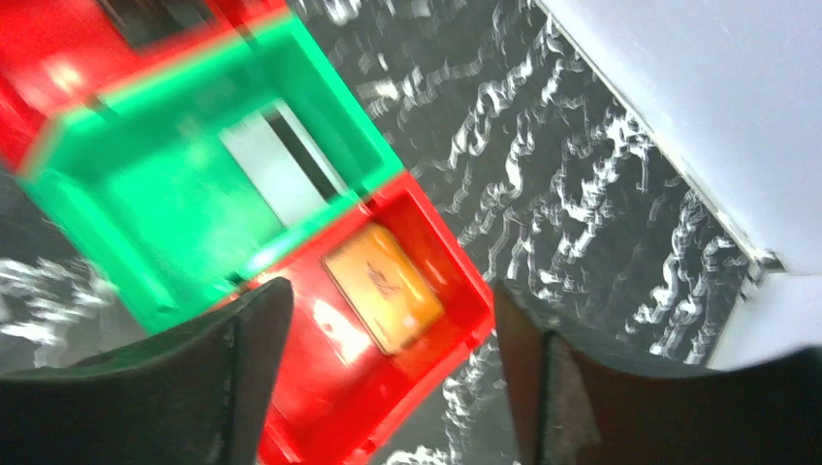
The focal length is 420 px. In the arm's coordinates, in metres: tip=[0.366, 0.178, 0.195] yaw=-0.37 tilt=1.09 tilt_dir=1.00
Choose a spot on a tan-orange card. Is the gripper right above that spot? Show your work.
Tan-orange card: pixel (381, 283)
Spot straight below the gripper: (315, 301)
Error right in the picture ≈ 0.049 m
Error up in the picture ≈ 0.014 m
Picture right, in the arm's axes = (cos(yaw), sin(yaw)) = (cos(-0.37), sin(-0.37)) = (0.932, -0.362)
Picture up, in the arm's axes = (-sin(yaw), cos(yaw)) = (0.362, 0.932)
Move = error right × picture right + error up × picture up = 0.049 × (0.932, -0.362) + 0.014 × (0.362, 0.932) = (0.051, -0.005) m
Goal = tip + move = (0.366, 0.178) + (0.051, -0.005) = (0.417, 0.173) m
Distance to move = √(0.051² + (-0.005)²) = 0.051 m
Lined up (within 0.02 m)? 0.051 ≥ 0.02, so no
